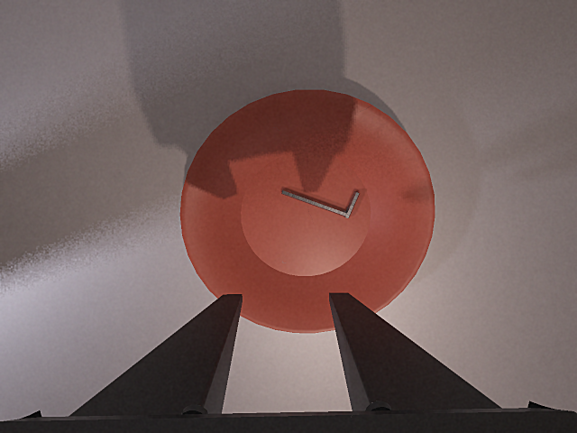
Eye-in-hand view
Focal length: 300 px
Operator: What's the range from the camera to the spot at pixel [520, 373] in mm? Tell me briefly.
Robot: That's 221 mm.
Operator: Give me the range from the camera to the spot at pixel [288, 308]. (Unit: mm) Tell me briefly.
Robot: The camera is 190 mm from the spot at pixel [288, 308].
Operator: Can you tell how far the plate at pixel [297, 234] is from the camera in mm? Tell me briefly.
Robot: Looks like 187 mm.
Operator: Find the depth of the spot at pixel [508, 104]. (Unit: mm) Tell me briefly.
Robot: Around 169 mm.
Operator: Between the hex key at pixel [323, 205] and the plate at pixel [297, 234], how far is it in mm? Tell me briefly.
Robot: Roughly 25 mm in a straight line.
Operator: What's the range from the camera to the hex key at pixel [323, 205] in mm? Tell me briefly.
Robot: The depth is 178 mm.
